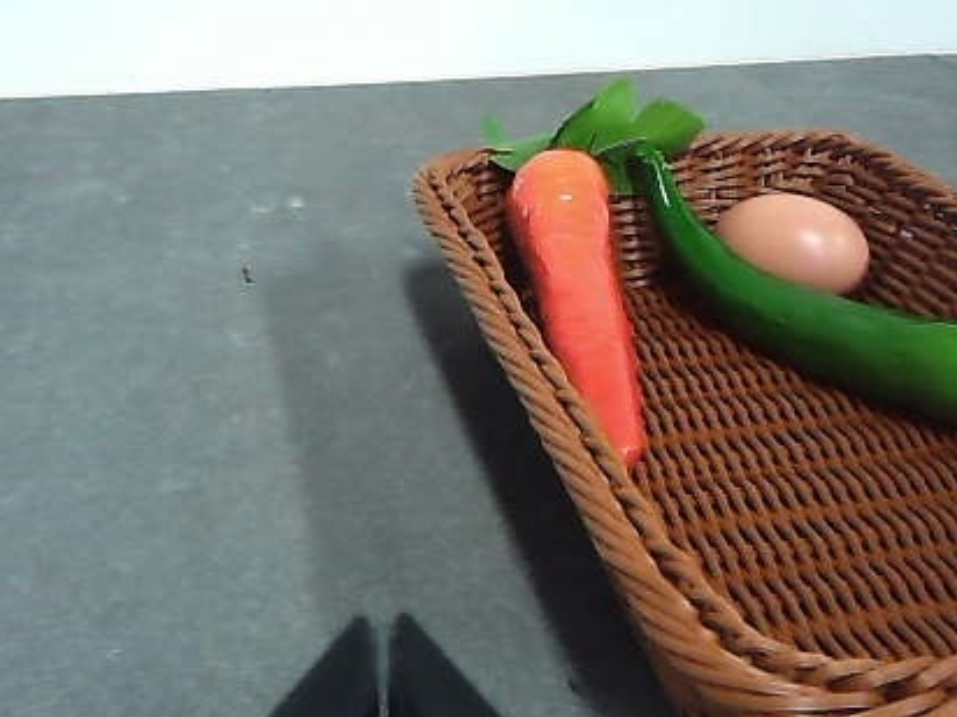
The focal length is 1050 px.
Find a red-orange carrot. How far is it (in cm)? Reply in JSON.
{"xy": [581, 286], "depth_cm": 35.9}
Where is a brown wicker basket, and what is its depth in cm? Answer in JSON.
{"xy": [855, 694], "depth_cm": 19.2}
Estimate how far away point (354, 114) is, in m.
0.684
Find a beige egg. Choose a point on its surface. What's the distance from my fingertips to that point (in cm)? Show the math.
Where the fingertips would meet: at (392, 644), depth ≈ 12.3 cm
Beige egg: at (790, 240), depth ≈ 40.5 cm
Ahead = object depth − fingertip depth = 40.5 − 12.3 = 28.2 cm
Right of the fingertips ≈ 15.5 cm
Down from the fingertips ≈ -8.8 cm
Straight-line distance = √(ahead² + right² + down²) = √(28.2² + 15.5² + (-8.8)²) = 33.4 cm
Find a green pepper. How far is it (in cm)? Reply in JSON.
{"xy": [809, 321], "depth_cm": 36.9}
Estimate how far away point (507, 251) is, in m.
0.413
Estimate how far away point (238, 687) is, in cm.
27.8
